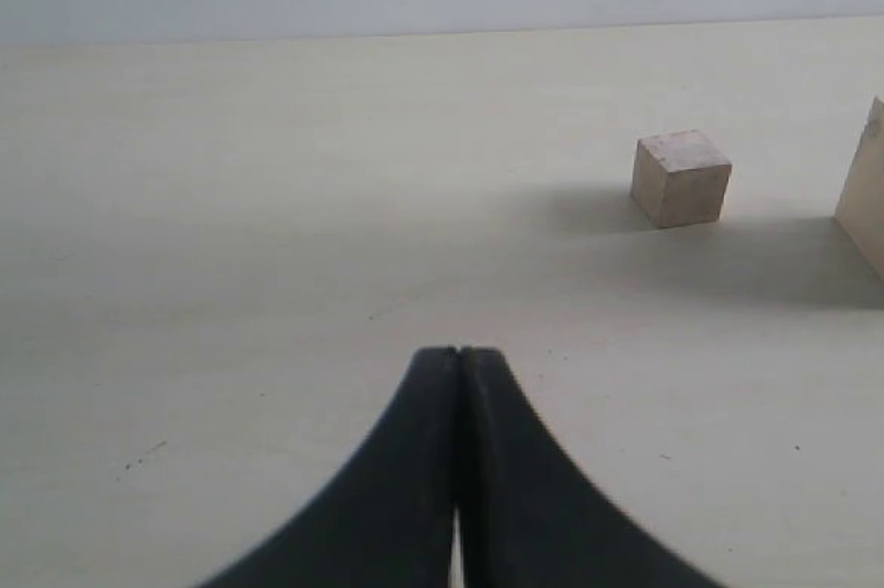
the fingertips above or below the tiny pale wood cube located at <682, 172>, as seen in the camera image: Below
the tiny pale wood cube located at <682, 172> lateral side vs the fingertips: Right
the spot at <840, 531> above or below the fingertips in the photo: Below
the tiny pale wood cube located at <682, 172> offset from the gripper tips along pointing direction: 11.6 in
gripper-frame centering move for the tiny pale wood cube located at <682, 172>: Right by 4.8 in, down by 2.3 in
